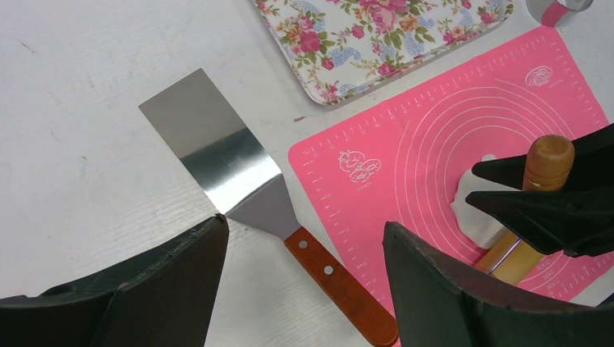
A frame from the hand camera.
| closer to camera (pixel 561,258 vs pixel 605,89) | Pixel 561,258. |
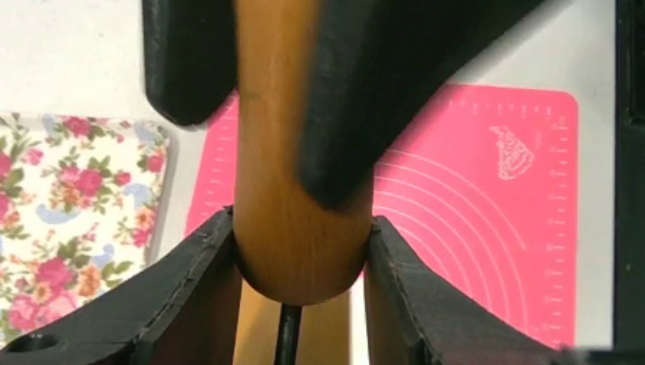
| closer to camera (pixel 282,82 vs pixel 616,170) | Pixel 282,82. |
